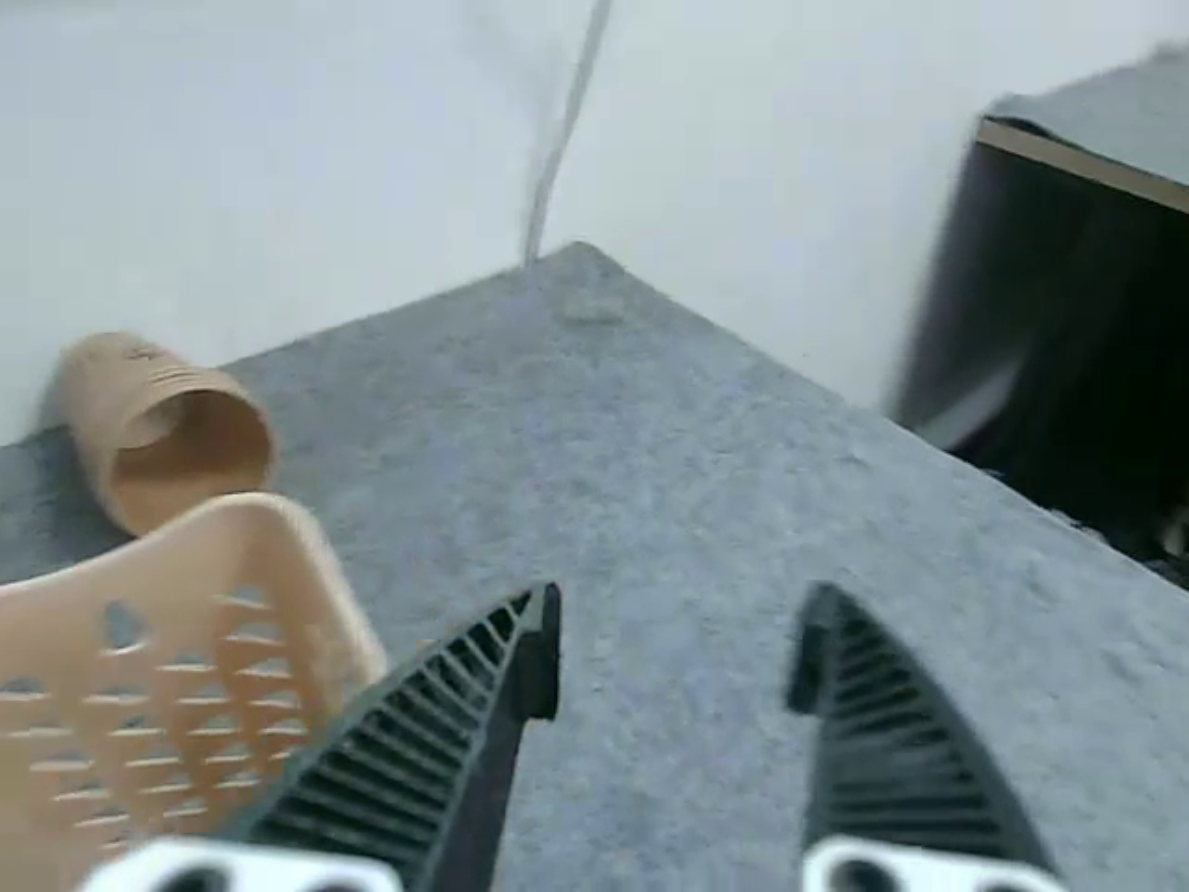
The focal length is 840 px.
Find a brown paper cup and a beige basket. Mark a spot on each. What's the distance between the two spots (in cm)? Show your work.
Brown paper cup: pixel (171, 435), depth: about 45.1 cm
Beige basket: pixel (171, 664), depth: about 21.3 cm
Difference across the image: about 14.0 cm
Depth difference = 45.1 - 21.3 = 23.8 cm
Total distance = sqrt(difference across the image^2 + depth difference^2) = sqrt(14.0^2 + 23.8^2) = 27.6 cm
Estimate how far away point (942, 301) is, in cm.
122.3
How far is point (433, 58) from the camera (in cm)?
50.0
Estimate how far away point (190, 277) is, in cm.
47.0
